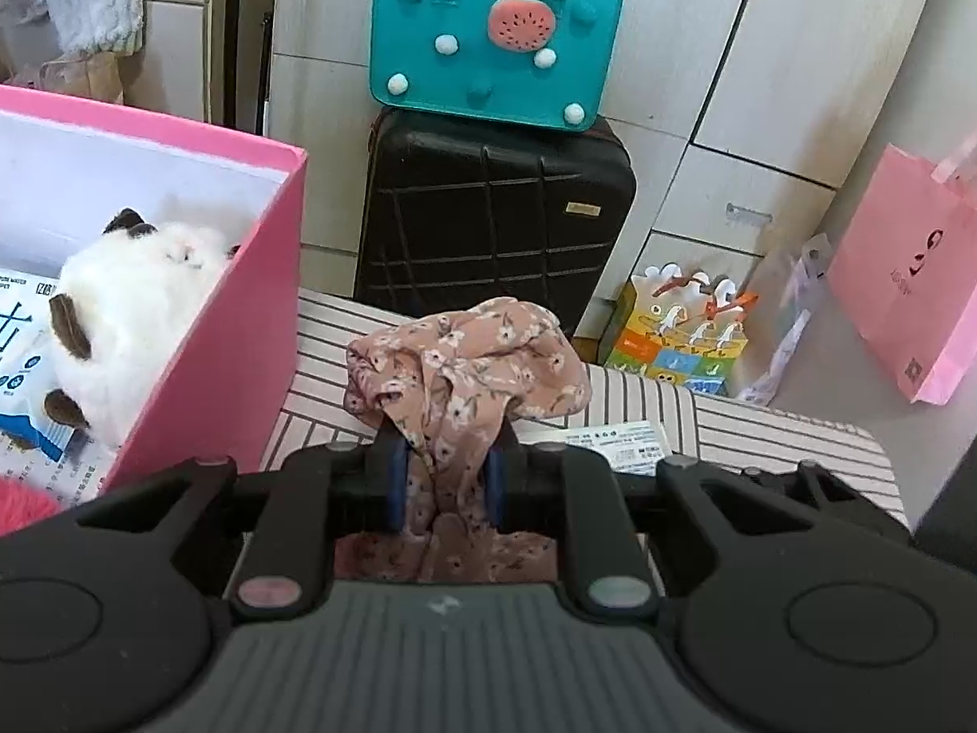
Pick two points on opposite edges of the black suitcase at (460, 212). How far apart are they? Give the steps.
Real span ≈ 34.2 cm
Endpoints: (366, 202), (619, 230)
Span in the image = √((619 - 366)² + (230 - 202)²) = 255 px
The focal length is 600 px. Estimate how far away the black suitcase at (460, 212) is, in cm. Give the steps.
Distance = focal length × real span / span in the image = 600 × 34.2 / 255 = 80.5 cm
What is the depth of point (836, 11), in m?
0.726
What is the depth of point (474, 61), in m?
0.688
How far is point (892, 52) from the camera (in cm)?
74.3
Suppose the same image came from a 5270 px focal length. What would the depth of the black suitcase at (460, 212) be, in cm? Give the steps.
Distance = focal length × real span / span in the image = 5270 × 34.2 / 255 = 706.8 cm
